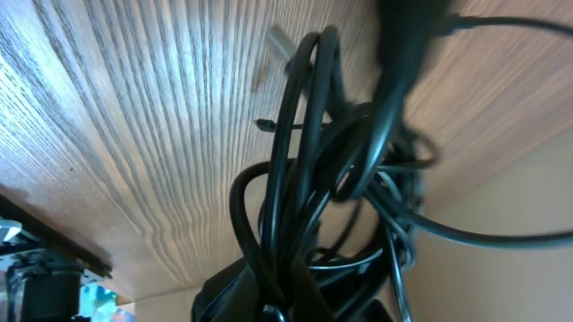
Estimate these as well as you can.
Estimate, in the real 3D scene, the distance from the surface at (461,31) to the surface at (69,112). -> 29.3 centimetres
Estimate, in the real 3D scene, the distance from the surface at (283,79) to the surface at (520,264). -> 63.8 centimetres
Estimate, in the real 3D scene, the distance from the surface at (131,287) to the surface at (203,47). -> 68.1 centimetres
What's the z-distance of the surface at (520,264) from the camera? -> 60.9 centimetres
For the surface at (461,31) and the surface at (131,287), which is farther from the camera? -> the surface at (131,287)
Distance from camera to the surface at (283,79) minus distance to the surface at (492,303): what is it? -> -44.3 centimetres
